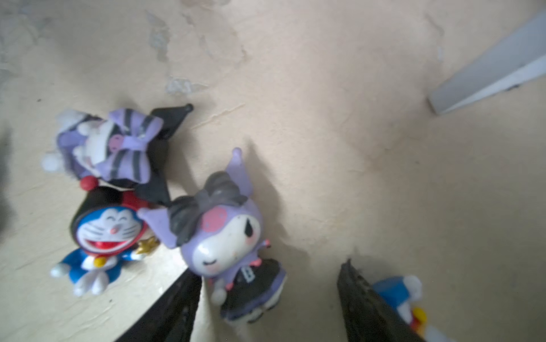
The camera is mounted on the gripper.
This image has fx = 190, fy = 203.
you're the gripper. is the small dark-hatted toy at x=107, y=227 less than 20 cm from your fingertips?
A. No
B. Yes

B

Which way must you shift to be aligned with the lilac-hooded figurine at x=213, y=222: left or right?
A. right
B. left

B

